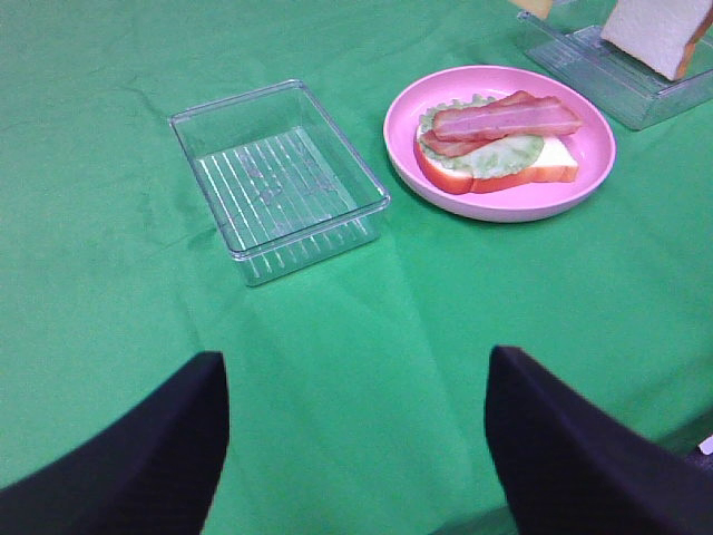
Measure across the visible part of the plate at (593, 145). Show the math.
Real size ≈ 20.7 cm
Edge pixels: (385, 125), (613, 163)
Size in the image = √((613 - 385)² + (163 - 125)²) = 231 px
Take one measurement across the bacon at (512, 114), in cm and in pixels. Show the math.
Real size ≈ 13.1 cm
Edge pixels: (434, 120), (572, 111)
Size in the image = √((572 - 434)² + (120 - 111)²) = 138 px
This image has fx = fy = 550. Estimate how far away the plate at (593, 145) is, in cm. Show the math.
Depth = focal length · real size / size in the image = 550 · 20.7 / 231 = 49.3 cm
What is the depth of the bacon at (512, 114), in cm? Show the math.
Depth = focal length · real size / size in the image = 550 · 13.1 / 138 = 52.2 cm
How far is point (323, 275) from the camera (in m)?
0.446
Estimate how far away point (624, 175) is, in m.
0.518
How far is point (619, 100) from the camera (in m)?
0.566
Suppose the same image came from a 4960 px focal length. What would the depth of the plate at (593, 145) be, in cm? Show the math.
Depth = focal length · real size / size in the image = 4960 · 20.7 / 231 = 444.5 cm
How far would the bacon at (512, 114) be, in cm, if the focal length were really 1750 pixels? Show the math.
Depth = focal length · real size / size in the image = 1750 · 13.1 / 138 = 166.1 cm
